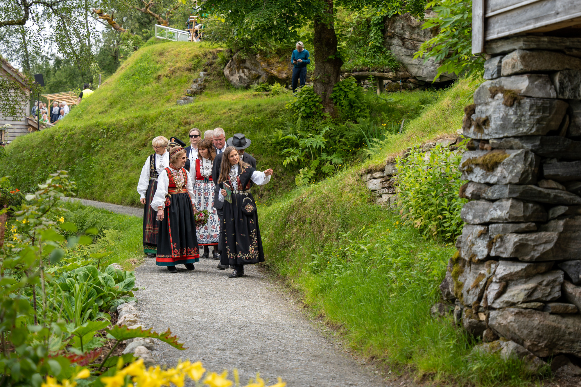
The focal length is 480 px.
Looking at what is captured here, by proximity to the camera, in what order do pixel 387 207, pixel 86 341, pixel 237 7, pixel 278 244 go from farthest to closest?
pixel 237 7 → pixel 278 244 → pixel 387 207 → pixel 86 341

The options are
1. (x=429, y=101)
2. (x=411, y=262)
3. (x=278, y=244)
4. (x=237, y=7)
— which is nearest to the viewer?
(x=411, y=262)

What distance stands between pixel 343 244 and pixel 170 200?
2800 mm

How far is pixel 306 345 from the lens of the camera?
4793 millimetres

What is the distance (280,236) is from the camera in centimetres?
883

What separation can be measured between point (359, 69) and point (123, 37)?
80.2 ft

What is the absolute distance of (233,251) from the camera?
751 centimetres

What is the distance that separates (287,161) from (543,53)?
8.48m

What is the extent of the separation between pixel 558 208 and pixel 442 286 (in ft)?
4.05

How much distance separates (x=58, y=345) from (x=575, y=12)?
4.06m

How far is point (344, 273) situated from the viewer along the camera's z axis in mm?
5996

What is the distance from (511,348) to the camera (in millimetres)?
3711

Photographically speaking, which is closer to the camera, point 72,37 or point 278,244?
point 278,244

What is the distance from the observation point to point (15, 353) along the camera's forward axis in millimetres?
2566

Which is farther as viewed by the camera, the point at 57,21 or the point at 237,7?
the point at 57,21

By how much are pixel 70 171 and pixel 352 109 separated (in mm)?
11570

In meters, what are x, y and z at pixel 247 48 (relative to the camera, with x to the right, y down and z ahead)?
(-1.74, -5.82, 19.33)

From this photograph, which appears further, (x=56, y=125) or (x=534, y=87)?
(x=56, y=125)

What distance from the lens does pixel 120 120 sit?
19281mm

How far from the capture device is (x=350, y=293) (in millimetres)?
5594

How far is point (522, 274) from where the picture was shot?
383cm

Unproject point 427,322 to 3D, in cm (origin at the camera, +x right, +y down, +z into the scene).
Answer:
(124, 116, 434)

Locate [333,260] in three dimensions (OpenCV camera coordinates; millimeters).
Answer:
(608, 943, 6723)
